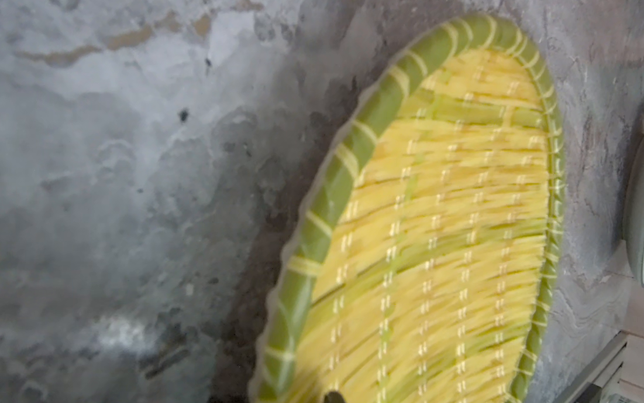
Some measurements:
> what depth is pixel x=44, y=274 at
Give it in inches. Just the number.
2.5
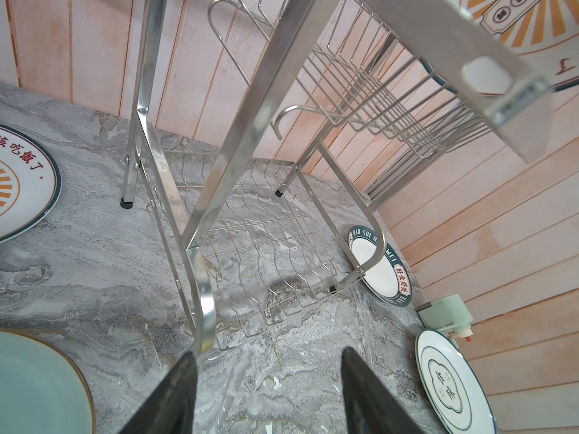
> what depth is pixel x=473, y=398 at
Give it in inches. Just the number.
20.4
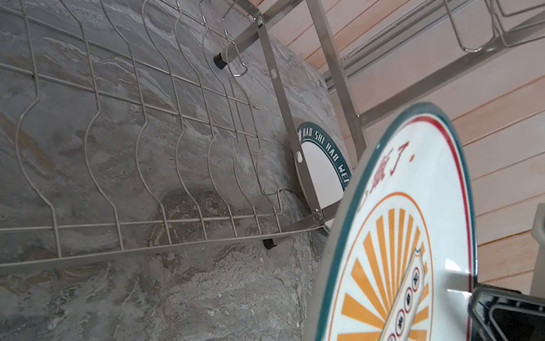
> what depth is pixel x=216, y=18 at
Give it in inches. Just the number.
20.1
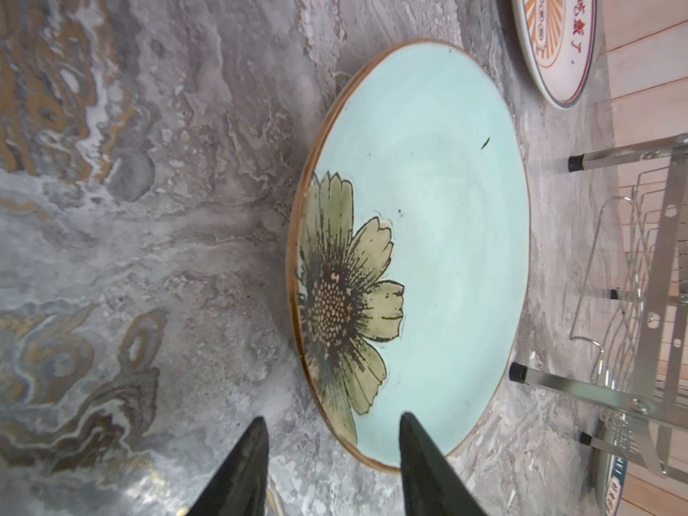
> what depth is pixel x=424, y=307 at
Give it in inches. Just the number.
6.7
